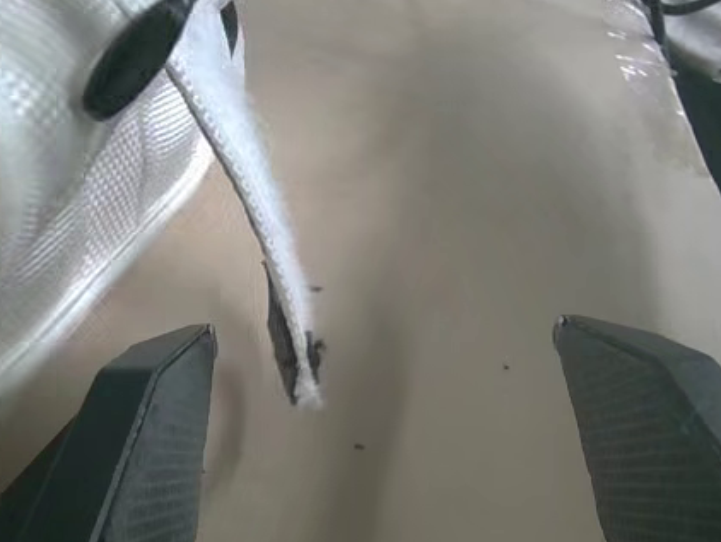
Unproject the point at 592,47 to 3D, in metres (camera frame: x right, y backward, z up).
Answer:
(0.115, -0.345, 0.111)

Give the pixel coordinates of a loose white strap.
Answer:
(263, 240)

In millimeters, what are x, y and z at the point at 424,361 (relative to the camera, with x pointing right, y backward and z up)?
(16, -167, -23)

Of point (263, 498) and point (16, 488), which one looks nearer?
point (16, 488)

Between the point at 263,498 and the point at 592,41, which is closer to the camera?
the point at 263,498

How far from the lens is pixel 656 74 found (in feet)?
1.142

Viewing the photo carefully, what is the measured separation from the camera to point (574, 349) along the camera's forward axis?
0.102m

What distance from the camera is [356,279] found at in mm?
180

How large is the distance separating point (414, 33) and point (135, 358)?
0.250 metres

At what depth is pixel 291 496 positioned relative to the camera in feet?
0.429

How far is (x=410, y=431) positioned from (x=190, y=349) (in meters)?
0.074

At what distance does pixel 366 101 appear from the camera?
24.8 centimetres

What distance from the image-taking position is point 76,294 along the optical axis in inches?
5.07

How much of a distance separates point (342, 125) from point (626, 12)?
240 mm

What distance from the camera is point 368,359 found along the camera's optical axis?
161 mm

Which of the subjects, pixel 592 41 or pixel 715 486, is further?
pixel 592 41

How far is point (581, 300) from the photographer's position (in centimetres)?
20.9

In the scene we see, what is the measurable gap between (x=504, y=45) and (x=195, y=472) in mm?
279
